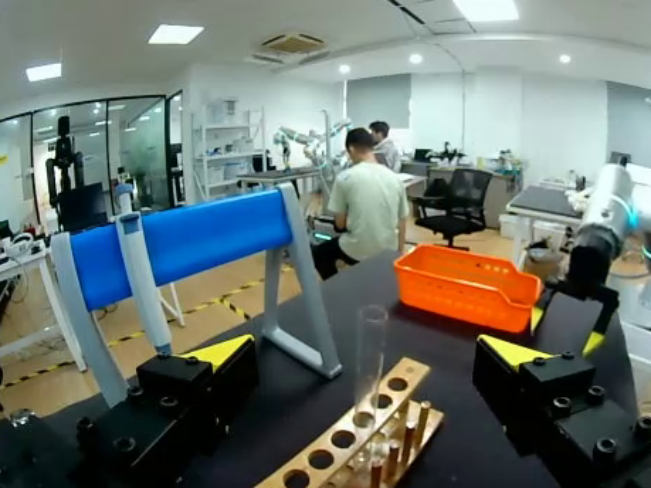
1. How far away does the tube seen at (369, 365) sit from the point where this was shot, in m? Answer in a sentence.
From the lens, the tube seen at (369, 365) is about 0.21 m away.
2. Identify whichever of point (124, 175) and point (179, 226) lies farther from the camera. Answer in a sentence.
Looking at point (124, 175) and point (179, 226), the one further back is point (124, 175).
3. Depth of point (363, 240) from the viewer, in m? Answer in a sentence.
The camera sees point (363, 240) at a depth of 1.76 m.
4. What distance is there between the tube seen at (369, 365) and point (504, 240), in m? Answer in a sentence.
The distance from the tube seen at (369, 365) to point (504, 240) is 3.58 m.
